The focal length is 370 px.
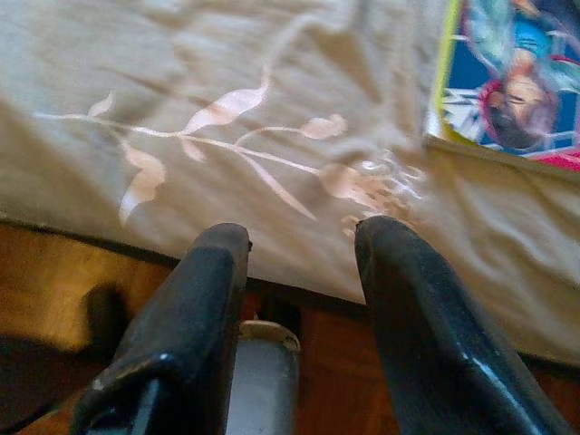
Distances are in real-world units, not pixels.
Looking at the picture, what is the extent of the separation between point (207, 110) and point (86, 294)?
0.581 m

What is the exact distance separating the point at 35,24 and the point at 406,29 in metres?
0.256

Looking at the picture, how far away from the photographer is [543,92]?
24.1cm

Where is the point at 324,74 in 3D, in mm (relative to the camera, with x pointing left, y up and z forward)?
(-27, 97, 251)

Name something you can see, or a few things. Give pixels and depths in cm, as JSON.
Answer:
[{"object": "book", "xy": [517, 82], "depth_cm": 24.2}]

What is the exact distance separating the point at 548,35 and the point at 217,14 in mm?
230

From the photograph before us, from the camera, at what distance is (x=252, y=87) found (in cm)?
25.0

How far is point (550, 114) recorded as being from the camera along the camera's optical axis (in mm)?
239

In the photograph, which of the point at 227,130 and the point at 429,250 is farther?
the point at 227,130

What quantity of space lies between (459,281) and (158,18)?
0.267 metres

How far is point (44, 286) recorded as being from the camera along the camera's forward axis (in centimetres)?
67.6

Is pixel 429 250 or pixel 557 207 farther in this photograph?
pixel 557 207

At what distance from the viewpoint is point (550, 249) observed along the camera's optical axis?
0.242 m

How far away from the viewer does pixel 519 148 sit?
0.237 m

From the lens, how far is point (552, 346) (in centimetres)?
24.8

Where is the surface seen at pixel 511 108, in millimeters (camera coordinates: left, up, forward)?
(-152, 71, 240)

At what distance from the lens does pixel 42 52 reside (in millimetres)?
246
